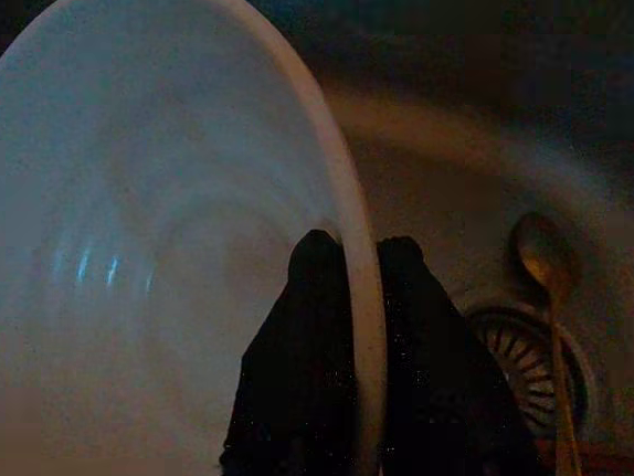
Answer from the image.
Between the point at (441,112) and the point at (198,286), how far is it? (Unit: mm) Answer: 213 millimetres.
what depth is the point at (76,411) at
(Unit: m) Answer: 0.149 metres.
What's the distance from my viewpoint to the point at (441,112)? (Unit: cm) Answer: 28.7 centimetres.
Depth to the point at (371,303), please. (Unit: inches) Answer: 2.7 inches.
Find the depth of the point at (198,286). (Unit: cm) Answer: 14.2 centimetres.
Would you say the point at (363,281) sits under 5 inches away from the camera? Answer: Yep.
